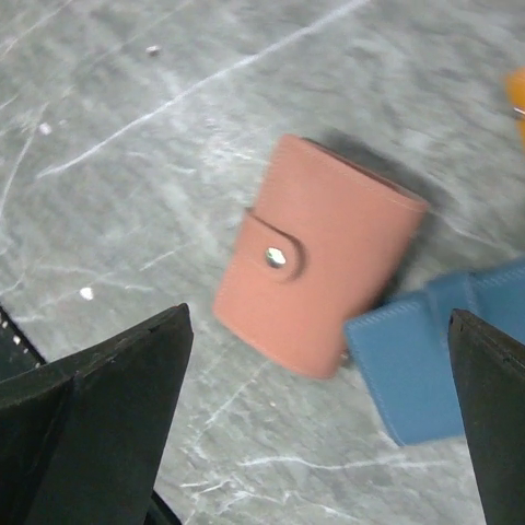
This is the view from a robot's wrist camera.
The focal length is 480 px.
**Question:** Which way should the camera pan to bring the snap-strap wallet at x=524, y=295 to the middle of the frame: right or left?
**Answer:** Right.

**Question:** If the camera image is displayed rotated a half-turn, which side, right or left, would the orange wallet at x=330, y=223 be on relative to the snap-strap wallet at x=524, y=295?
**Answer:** Right.

